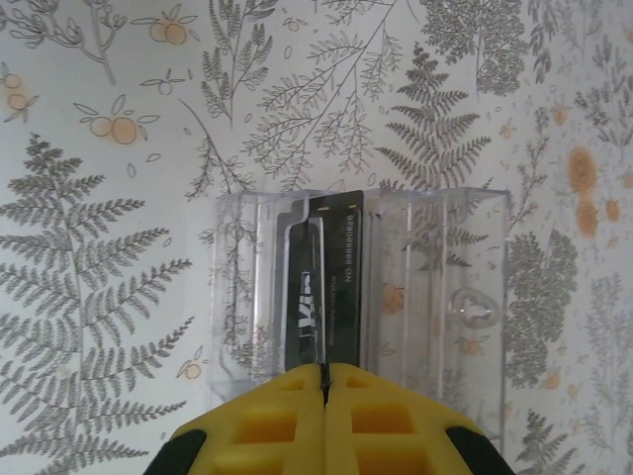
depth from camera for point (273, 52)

~21.9 centimetres

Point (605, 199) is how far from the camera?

~34.5 centimetres

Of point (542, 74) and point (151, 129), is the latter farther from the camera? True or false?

False

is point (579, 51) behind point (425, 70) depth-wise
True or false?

True

